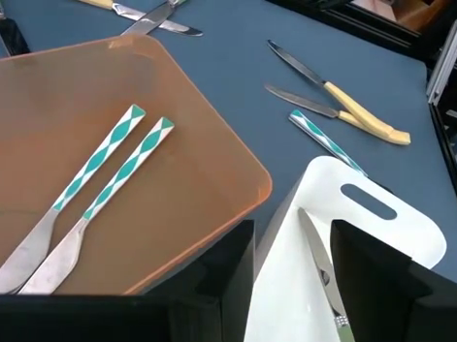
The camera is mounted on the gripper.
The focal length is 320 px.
Prompt: Left or right: which way does the white tray at pixel (375, 218) travel to reach the brown tray at pixel (8, 115) in this shot?
Response: left

Prompt: Which vertical direction, in this photo, should the gripper move to put distance between itself and the brown tray at pixel (8, 115)?
Response: down

Prompt: With respect to the image's vertical axis, is the brown tray at pixel (8, 115) displaced down or up from the white tray at pixel (375, 218)?
Response: up

